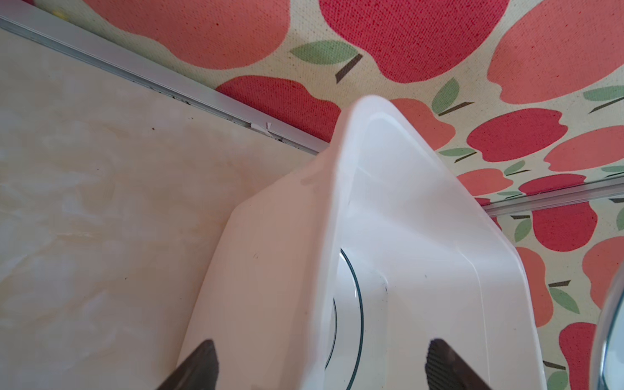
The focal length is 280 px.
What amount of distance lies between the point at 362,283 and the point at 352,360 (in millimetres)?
92

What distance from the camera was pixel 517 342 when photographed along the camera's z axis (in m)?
0.31

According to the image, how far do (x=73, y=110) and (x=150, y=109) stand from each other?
53mm

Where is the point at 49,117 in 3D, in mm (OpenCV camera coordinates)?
(-189, -52, 210)

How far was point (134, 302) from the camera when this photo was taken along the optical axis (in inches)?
8.68

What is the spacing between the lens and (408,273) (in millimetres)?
402

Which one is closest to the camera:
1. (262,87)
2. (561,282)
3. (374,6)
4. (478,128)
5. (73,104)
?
(73,104)

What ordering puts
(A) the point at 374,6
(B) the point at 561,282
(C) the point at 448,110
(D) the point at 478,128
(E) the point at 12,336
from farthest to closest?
(B) the point at 561,282 > (D) the point at 478,128 > (C) the point at 448,110 > (A) the point at 374,6 > (E) the point at 12,336

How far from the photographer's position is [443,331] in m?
0.37

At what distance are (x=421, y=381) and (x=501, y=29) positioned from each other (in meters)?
0.40

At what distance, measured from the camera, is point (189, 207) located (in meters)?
0.26

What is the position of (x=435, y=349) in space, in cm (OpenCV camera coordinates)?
(4.0, 4.6, 8.9)

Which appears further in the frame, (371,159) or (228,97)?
(228,97)

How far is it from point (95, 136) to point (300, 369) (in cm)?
22.9

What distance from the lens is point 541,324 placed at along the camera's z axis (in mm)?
681

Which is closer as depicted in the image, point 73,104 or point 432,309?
point 73,104

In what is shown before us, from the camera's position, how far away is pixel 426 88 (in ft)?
1.13

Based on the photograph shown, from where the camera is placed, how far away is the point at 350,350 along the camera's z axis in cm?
33.3

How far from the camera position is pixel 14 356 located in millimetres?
176

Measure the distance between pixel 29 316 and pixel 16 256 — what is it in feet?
0.12

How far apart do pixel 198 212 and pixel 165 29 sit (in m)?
0.16

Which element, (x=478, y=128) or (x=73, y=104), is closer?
(x=73, y=104)

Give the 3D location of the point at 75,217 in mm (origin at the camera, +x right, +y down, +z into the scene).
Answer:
(-168, 15, 208)
